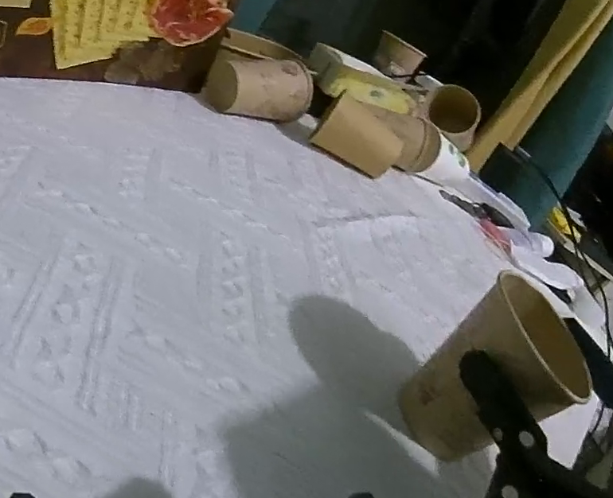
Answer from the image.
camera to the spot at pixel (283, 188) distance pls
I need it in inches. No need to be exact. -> Around 15 in.
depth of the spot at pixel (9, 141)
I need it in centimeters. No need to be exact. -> It's roughly 27 cm from the lens.
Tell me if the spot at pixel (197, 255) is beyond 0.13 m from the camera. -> Yes.
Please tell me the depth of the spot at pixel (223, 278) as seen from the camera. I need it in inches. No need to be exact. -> 10 in or so.
